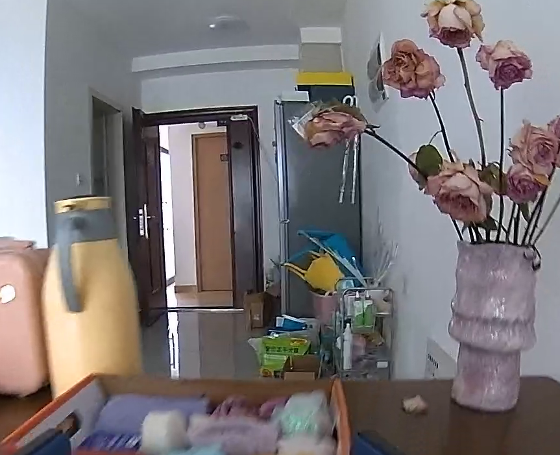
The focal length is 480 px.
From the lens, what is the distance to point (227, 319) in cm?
450.7

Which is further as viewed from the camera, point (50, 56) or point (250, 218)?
point (250, 218)

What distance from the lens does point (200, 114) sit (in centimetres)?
479.4

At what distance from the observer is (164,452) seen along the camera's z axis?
17.22 inches

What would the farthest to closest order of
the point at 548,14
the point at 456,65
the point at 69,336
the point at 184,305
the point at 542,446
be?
the point at 184,305 > the point at 456,65 > the point at 548,14 > the point at 69,336 > the point at 542,446

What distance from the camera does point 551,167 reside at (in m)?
0.518

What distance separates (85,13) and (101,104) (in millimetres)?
806

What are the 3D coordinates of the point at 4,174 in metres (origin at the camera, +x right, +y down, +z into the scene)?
(-1.697, -0.398, 2.683)

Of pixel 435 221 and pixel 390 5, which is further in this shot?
pixel 390 5

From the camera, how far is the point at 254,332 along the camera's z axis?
13.020 ft

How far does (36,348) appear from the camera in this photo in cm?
63.8

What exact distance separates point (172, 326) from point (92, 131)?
6.152 feet

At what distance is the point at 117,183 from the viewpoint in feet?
13.707

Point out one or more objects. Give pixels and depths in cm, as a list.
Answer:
- mint puff [301, 416]: 47.7 cm

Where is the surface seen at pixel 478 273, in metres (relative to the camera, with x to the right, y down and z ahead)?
(0.273, 0.053, 0.622)

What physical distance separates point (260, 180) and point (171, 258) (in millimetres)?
1289

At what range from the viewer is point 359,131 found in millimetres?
559

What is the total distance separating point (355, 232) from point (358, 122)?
2657 millimetres
